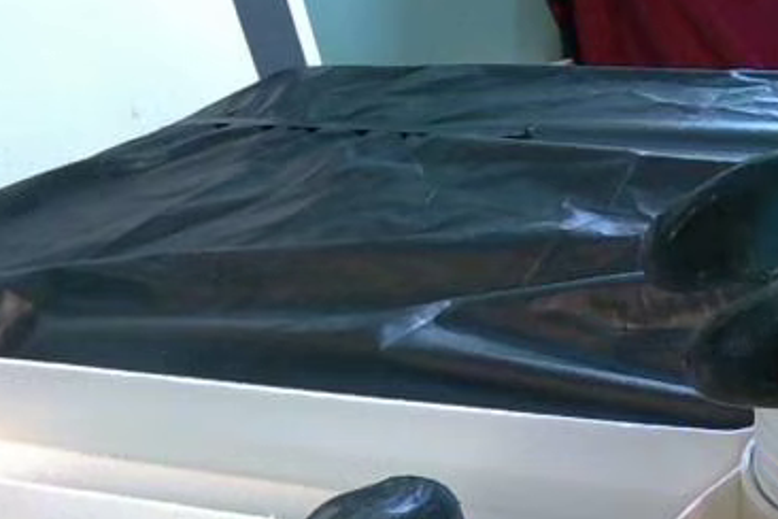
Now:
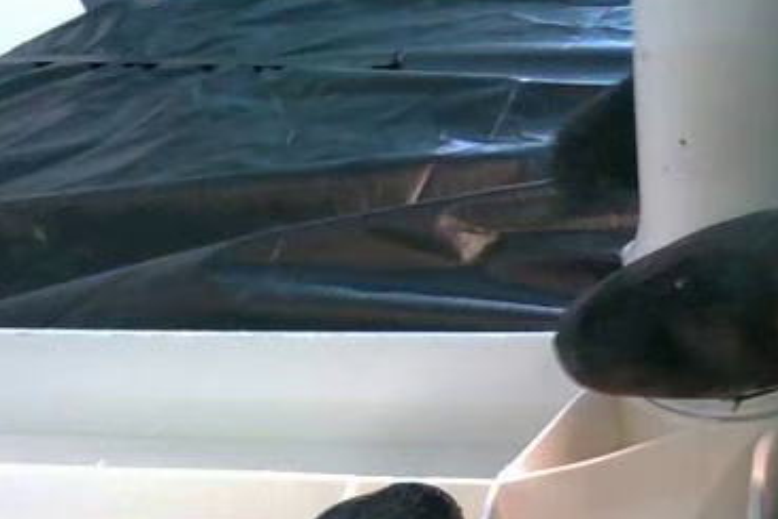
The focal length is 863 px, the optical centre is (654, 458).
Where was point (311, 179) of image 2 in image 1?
[446, 238]
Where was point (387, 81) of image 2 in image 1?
[519, 151]
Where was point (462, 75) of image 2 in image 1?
[587, 148]
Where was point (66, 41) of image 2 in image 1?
[242, 105]
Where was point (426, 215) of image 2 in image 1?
[547, 276]
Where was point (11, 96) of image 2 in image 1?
[194, 153]
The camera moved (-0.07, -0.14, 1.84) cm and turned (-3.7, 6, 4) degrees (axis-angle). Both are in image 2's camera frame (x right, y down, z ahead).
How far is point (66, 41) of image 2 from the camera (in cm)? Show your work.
Same point in image 1: (242, 105)
Lens distortion: too large to triangulate
Depth by eye ~ 54.2 cm
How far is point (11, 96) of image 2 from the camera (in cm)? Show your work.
Same point in image 1: (194, 153)
Lens distortion: too large to triangulate
Depth by eye ~ 47.2 cm
